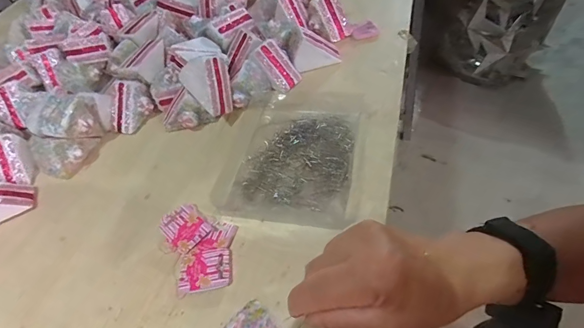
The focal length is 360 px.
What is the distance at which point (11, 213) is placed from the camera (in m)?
0.520

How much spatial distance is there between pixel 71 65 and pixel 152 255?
1.510ft

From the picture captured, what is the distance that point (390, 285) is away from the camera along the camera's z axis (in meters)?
0.192

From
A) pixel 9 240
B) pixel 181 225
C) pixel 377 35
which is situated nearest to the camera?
pixel 181 225

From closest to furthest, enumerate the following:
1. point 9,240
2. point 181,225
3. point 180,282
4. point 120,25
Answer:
point 180,282, point 181,225, point 9,240, point 120,25

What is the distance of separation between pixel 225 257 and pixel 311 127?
240mm

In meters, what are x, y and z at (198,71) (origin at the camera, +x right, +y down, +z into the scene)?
(-0.141, -0.140, 0.541)

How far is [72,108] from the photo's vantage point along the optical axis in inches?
21.96

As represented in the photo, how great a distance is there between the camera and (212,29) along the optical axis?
0.689 meters

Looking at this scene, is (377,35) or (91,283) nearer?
(91,283)

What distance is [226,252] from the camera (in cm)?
43.5

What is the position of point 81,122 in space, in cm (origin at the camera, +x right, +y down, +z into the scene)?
(-33.8, -6.6, 57.4)

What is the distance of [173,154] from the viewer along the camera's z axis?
0.564 meters

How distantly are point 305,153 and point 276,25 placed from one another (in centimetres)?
30.8

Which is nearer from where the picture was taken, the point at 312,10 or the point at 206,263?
the point at 206,263

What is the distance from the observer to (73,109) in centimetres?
55.8

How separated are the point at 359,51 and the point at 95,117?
49.7 centimetres

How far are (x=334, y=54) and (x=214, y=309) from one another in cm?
49.1

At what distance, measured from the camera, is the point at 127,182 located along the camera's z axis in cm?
54.6

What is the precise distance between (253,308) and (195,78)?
0.399 metres

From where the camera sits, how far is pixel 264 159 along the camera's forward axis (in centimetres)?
52.9

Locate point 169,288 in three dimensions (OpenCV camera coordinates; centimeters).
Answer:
(-14.5, 14.7, 42.1)

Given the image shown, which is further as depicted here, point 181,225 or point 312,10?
point 312,10
